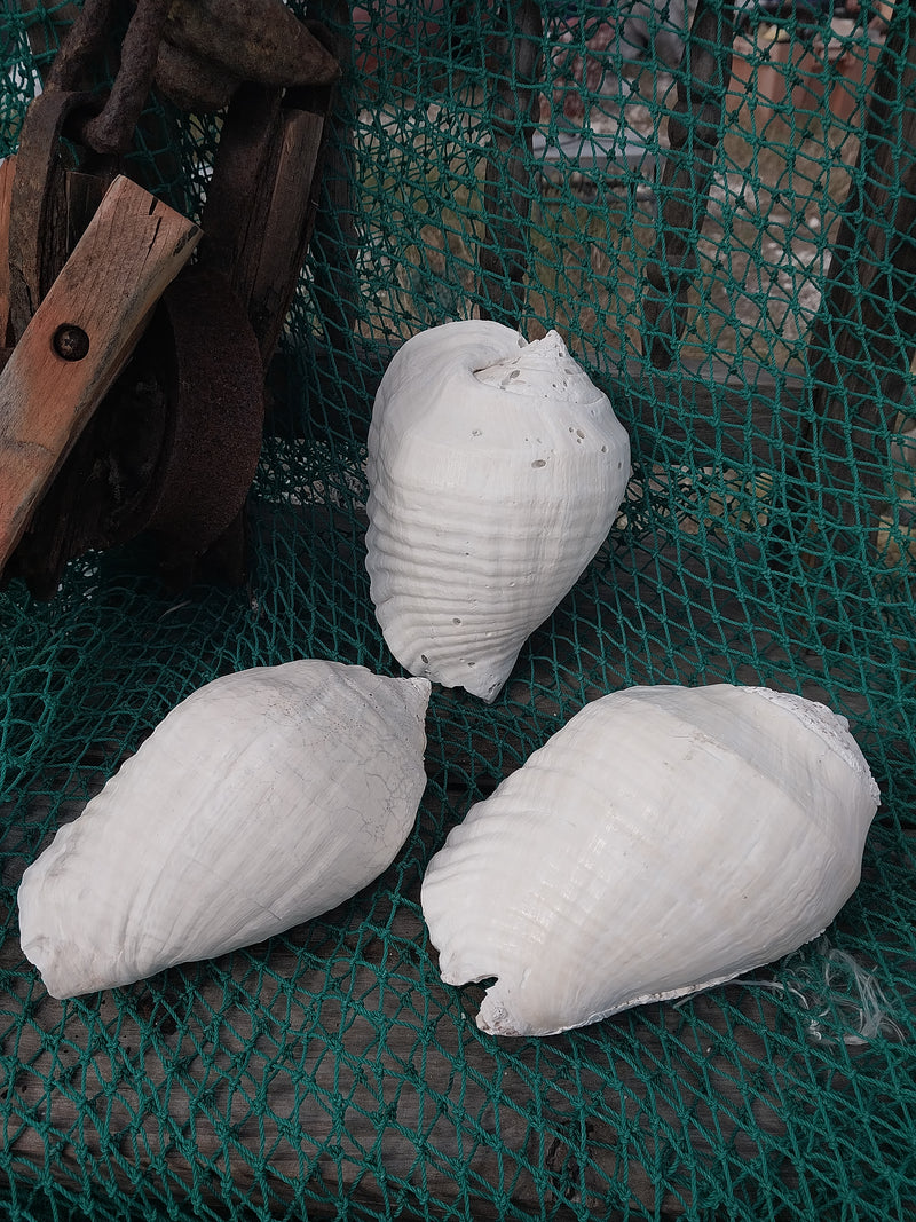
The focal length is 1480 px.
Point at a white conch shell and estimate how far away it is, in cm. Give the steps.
Position in the image: (653, 853)
Opposite edges: (440, 955), (861, 754)
Apparent size = sqrt((861 - 440)^2 + (955 - 754)^2) = 467 px
Physical size ≈ 17.5 cm
Depth = focal length * physical size / apparent size = 1480 * 17.5 / 467 = 55.5 cm
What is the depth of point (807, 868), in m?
0.55
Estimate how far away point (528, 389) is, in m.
0.64
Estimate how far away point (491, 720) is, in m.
0.68
